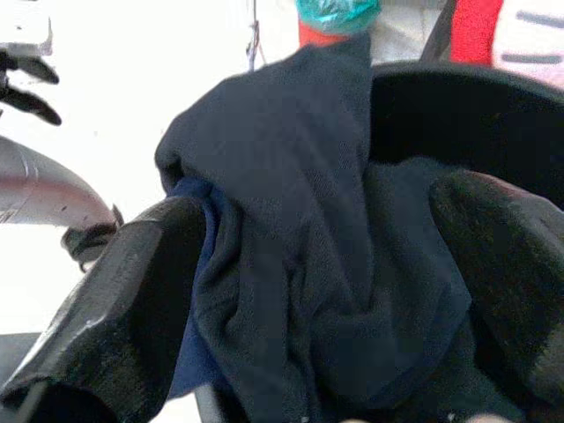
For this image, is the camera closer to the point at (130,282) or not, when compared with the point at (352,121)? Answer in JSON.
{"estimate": true}
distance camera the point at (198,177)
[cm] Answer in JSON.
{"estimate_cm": 16.4}
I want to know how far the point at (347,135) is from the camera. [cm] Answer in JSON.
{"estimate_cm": 18.1}
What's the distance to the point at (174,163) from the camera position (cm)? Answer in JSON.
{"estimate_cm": 17.8}
